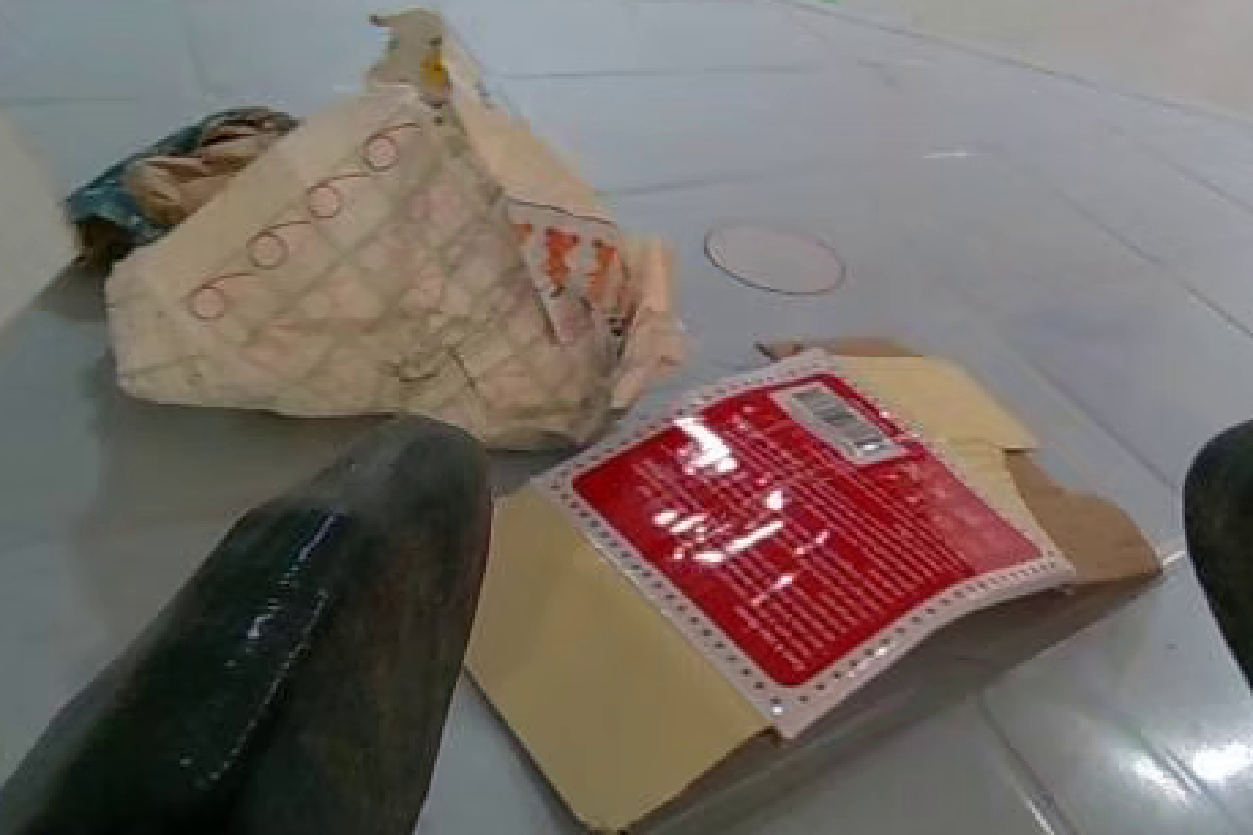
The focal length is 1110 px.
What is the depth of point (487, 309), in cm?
24.2
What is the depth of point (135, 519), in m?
0.214
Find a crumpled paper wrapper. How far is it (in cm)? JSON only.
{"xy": [380, 290], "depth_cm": 23.3}
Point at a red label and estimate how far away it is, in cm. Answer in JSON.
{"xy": [776, 522], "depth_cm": 22.6}
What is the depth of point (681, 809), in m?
0.181
